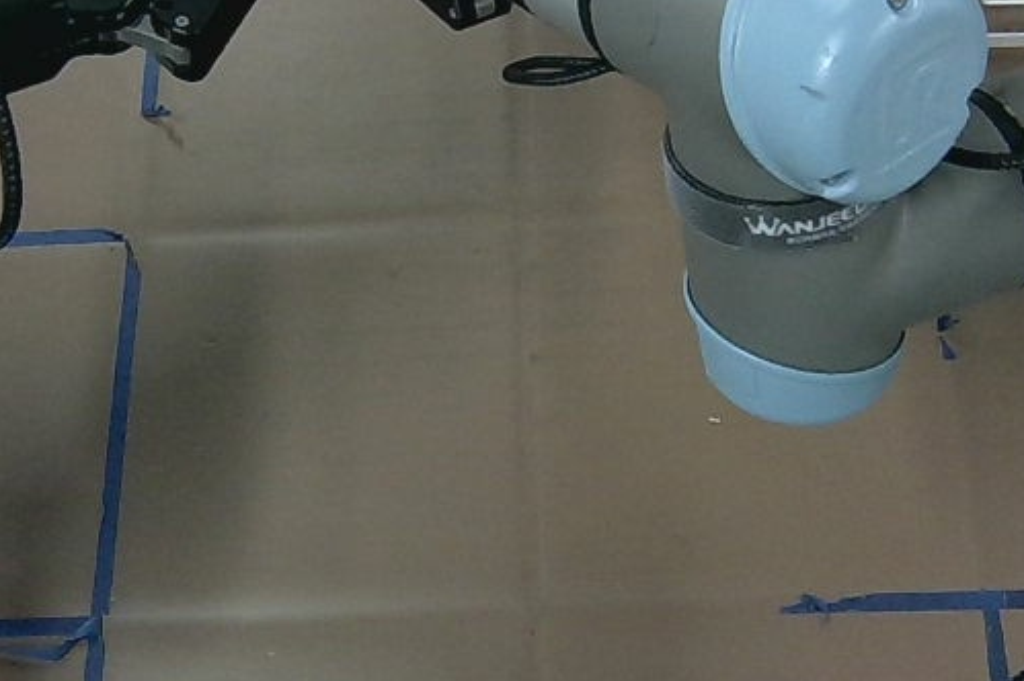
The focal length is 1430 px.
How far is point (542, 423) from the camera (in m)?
0.831
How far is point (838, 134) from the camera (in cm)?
39.9
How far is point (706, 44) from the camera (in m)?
0.420
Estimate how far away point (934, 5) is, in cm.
39.7
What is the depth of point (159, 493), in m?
0.828
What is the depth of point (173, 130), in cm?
92.4
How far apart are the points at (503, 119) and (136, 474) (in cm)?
31.1
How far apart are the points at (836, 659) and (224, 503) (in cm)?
35.1
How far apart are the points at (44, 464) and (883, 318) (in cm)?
53.7
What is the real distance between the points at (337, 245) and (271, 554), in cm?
19.2
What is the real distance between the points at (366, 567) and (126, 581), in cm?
13.6
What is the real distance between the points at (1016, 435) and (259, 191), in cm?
47.4
